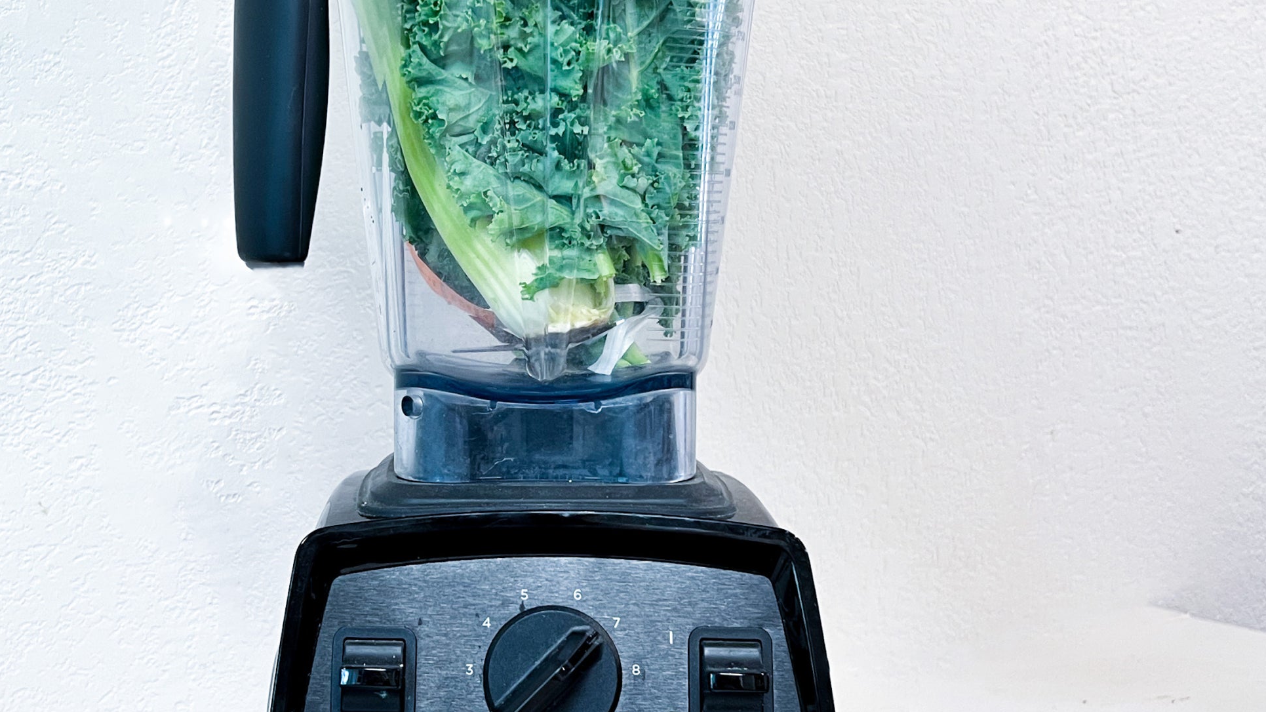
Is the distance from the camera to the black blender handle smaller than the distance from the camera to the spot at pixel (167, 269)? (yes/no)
Yes.

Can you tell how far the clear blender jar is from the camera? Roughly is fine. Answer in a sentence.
The camera depth at the clear blender jar is 66cm.

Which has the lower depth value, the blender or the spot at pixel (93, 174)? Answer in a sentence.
Between the blender and the spot at pixel (93, 174), the lens is nearest to the blender.

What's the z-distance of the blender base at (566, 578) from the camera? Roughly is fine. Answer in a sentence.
The distance from the camera to the blender base at (566, 578) is 61cm.

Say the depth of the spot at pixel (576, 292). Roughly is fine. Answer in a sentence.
The depth of the spot at pixel (576, 292) is 67cm.

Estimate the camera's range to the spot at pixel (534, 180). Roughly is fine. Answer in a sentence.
The spot at pixel (534, 180) sits 66cm from the camera.

